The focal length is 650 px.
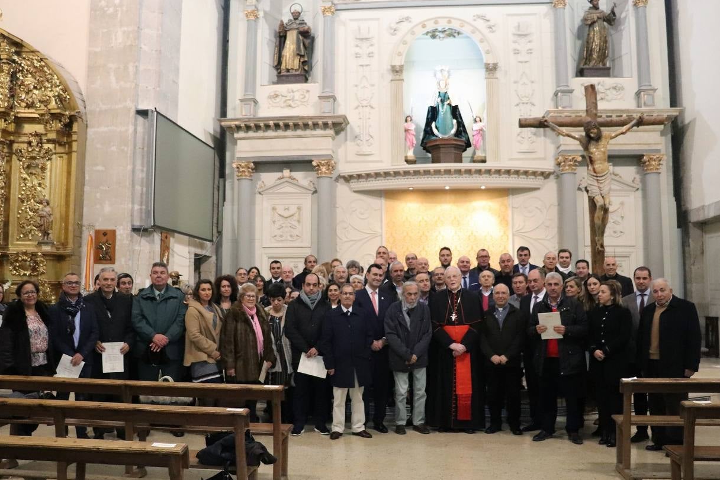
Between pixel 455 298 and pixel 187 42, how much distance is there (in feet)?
24.2

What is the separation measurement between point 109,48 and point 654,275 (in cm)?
988

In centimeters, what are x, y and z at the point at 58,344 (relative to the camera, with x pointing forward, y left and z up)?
(545, 254, -88)

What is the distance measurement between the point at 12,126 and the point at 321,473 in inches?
291

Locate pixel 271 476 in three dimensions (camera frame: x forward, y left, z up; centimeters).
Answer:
(449, 62, -164)

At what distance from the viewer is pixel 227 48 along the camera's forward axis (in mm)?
13372

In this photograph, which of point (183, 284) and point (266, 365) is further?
point (183, 284)

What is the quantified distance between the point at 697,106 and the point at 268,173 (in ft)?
26.2

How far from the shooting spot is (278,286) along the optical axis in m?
6.12

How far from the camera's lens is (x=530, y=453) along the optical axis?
17.1 feet

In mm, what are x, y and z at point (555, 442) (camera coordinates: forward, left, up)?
(5646, -1692, -1757)

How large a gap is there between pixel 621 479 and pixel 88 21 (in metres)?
9.16

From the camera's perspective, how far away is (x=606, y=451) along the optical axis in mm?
5319

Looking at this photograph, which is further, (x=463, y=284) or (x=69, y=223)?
(x=69, y=223)

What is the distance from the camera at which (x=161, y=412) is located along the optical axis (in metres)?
3.37

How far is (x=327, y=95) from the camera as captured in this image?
1261 centimetres

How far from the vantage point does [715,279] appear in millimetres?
11403

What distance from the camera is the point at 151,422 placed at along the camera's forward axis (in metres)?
3.46

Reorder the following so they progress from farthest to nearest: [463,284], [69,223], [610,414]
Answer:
[69,223]
[463,284]
[610,414]

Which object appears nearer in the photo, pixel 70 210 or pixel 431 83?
pixel 70 210

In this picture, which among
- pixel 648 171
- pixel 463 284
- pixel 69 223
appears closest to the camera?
pixel 463 284

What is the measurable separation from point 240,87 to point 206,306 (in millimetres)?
8130

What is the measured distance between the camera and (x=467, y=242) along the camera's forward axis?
41.9 ft
